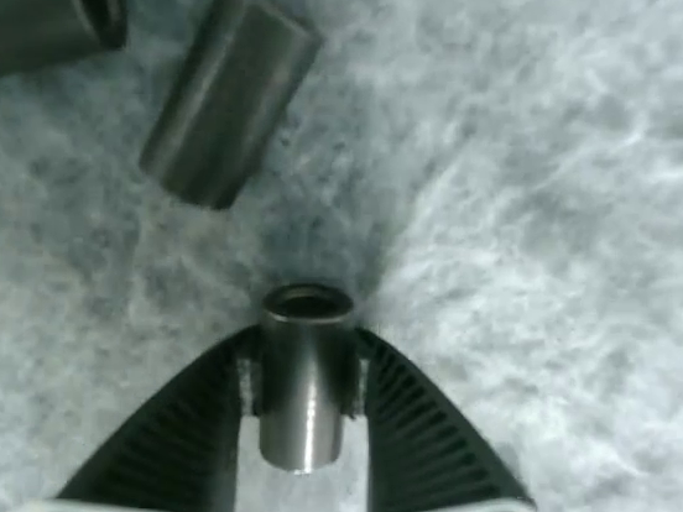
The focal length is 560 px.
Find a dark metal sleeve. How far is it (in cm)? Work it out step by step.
Pixel: (308, 409)
Edge pixels: (305, 472), (311, 285)
Size in pixels = √((311 - 305)² + (472 - 285)²) = 187 px
Real size ≈ 3.8 cm
Distance from the camera = focal length · real size / size in pixels = 560 · 3.8 / 187 = 11.4 cm
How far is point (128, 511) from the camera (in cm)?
7.2
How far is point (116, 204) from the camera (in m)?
0.11
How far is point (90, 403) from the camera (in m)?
0.13
